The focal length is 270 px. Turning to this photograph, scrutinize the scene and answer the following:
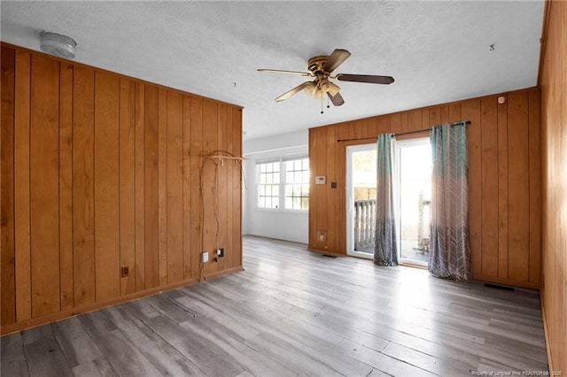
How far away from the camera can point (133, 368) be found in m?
1.90

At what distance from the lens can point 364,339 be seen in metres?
2.26

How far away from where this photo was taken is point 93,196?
9.27 ft

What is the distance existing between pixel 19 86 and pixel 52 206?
1118 mm

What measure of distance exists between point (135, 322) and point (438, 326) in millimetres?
2822

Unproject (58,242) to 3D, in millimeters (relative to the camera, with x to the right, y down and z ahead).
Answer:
(-2176, 517, 2604)

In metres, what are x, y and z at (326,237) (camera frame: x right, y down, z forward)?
(0.86, 0.99, 5.41)

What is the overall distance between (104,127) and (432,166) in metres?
4.34

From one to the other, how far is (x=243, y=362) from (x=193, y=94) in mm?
3173

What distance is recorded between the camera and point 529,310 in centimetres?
279

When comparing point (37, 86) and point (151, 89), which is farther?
point (151, 89)

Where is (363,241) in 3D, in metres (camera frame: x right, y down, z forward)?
(1.62, 1.07, 5.45)

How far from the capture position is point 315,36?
227 centimetres

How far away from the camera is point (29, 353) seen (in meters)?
2.07

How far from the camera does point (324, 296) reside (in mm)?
3145

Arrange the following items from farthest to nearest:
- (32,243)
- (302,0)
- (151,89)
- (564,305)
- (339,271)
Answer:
(339,271)
(151,89)
(32,243)
(302,0)
(564,305)

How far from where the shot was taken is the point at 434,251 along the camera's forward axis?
397 centimetres

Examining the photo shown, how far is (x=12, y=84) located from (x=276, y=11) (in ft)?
7.95

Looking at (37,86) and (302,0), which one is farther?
(37,86)

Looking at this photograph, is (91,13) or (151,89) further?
(151,89)

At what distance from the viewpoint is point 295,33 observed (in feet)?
7.27

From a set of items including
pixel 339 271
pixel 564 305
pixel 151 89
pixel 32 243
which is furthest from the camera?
pixel 339 271

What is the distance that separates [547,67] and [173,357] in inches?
149
